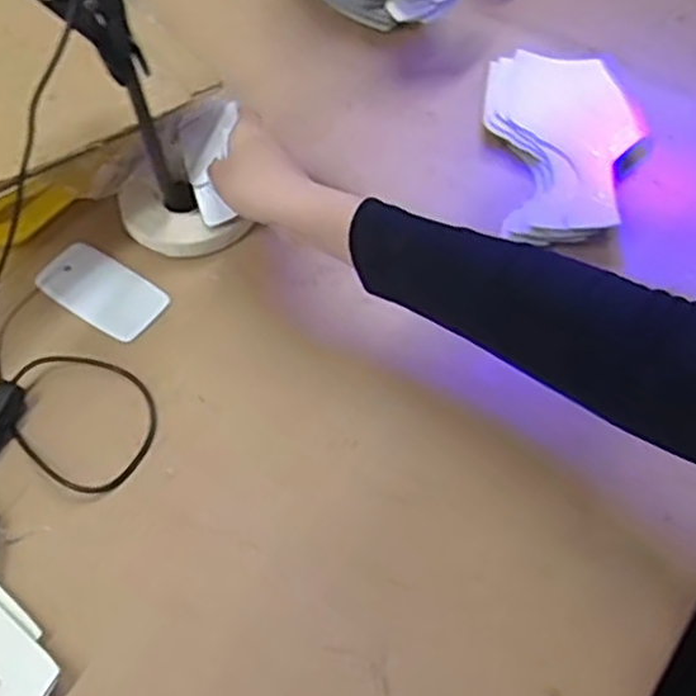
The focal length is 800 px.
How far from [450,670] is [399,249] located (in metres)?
0.24

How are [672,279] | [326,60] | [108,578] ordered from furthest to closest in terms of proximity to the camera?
[326,60]
[672,279]
[108,578]

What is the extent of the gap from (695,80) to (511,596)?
0.43 meters

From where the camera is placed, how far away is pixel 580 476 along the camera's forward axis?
1.654 ft

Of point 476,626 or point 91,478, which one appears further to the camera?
point 91,478

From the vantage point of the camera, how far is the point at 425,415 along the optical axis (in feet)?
1.79

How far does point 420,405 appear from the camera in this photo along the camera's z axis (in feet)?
1.80

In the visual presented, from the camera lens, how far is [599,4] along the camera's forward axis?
0.69m

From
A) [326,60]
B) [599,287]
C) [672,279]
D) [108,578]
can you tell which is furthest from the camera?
[326,60]

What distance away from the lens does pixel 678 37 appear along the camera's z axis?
2.177 feet

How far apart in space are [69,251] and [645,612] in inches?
18.67

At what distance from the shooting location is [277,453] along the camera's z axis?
1.764 ft

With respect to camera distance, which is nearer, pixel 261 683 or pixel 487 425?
pixel 261 683

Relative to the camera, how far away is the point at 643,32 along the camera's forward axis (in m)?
0.67

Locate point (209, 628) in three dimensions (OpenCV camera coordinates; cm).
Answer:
(-8.2, 16.5, 47.4)

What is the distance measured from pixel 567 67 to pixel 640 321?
284mm

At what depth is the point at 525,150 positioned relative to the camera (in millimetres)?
601

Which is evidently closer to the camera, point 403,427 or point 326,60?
point 403,427

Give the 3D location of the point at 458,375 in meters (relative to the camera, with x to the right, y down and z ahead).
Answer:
(0.075, 0.019, 0.546)

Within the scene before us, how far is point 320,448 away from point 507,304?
16.2 centimetres

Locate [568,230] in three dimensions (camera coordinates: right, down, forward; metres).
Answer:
(0.149, -0.080, 0.545)

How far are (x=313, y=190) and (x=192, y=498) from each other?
0.21 m

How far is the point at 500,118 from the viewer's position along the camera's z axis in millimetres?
606
